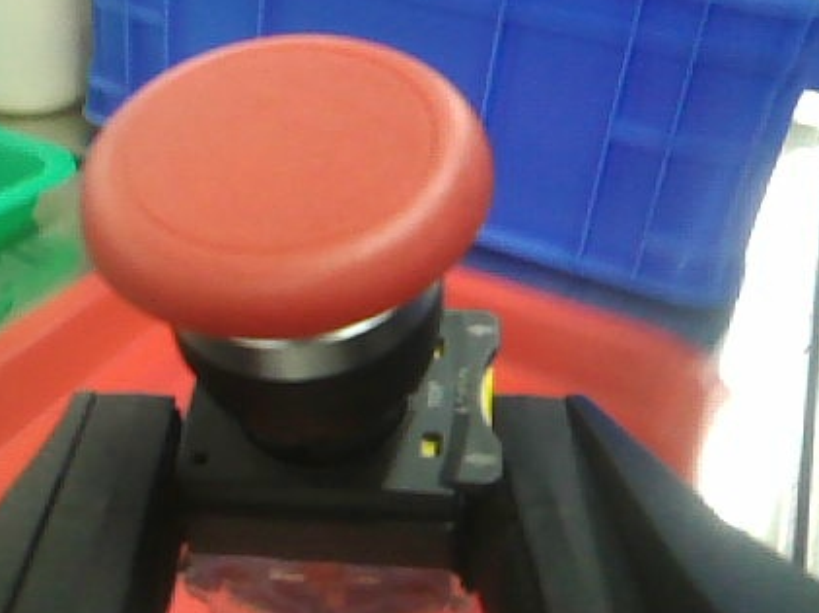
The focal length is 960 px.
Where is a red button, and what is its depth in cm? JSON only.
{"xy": [284, 189], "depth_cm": 8.3}
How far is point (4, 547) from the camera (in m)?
0.089
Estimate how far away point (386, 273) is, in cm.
7.8
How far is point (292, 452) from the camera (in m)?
0.103
